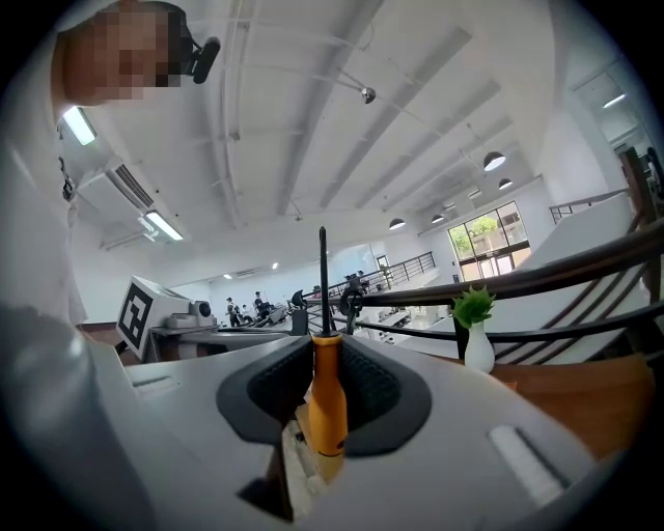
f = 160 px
From the camera, how far is pixel <186, 279> in feet? -> Close to 11.6 feet.
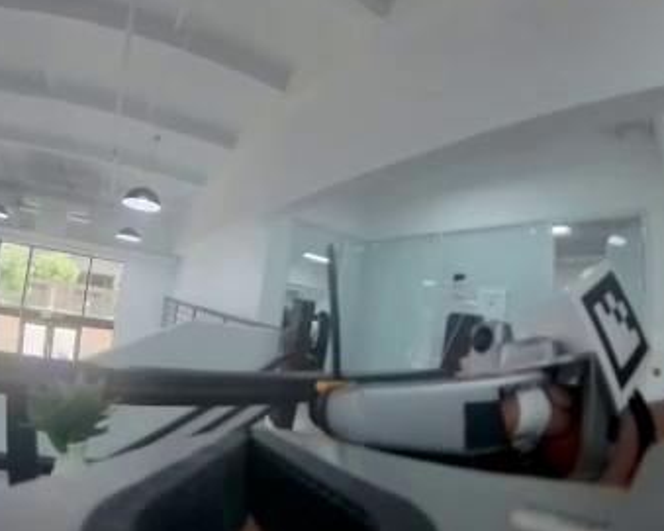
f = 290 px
From the camera, how far is pixel <355, 230> in feet? -> Close to 15.0 feet.
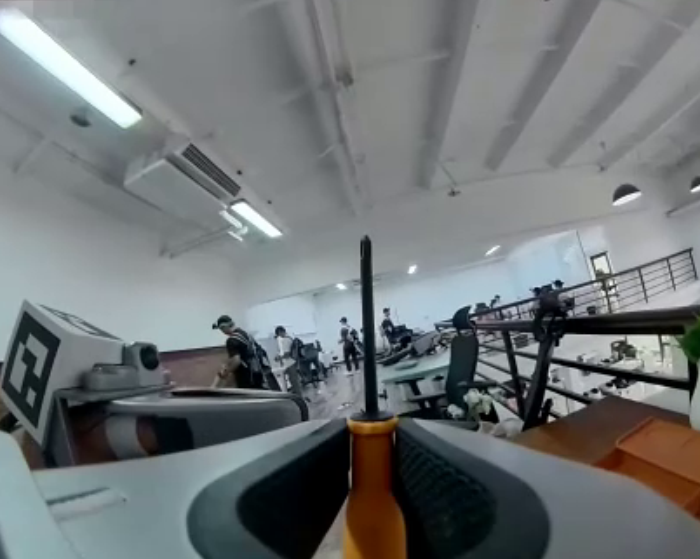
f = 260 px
From the camera, how far is pixel <394, 248> in feet? -> Close to 16.2 feet.
